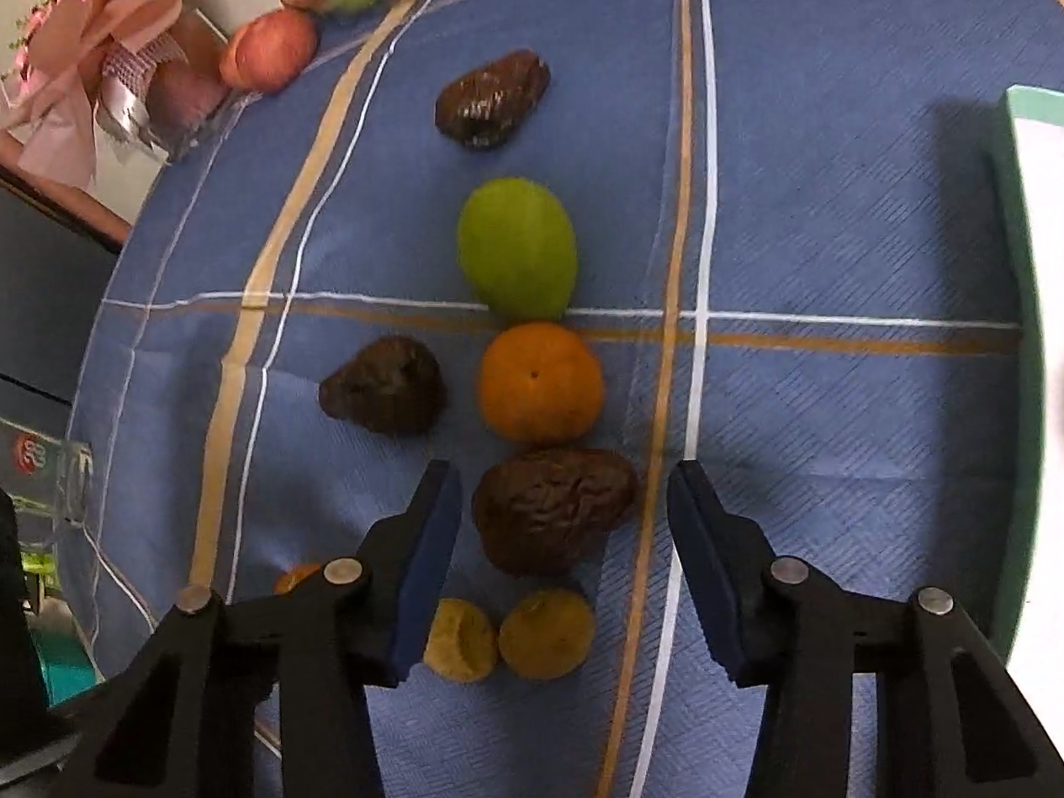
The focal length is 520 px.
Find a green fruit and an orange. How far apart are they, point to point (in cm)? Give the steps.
Green fruit: at (517, 239), depth ≈ 14.9 cm
Orange: at (541, 383), depth ≈ 13.3 cm
Difference across the image ≈ 4.1 cm
Depth difference = 14.9 − 13.3 = 1.6 cm
Distance = √(difference across the image² + depth difference²) = √(4.1² + 1.6²) = 4.4 cm
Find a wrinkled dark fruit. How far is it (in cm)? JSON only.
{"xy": [484, 106], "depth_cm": 19.0}
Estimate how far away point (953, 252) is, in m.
0.12
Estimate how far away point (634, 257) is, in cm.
16.3
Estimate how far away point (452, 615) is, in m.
0.13
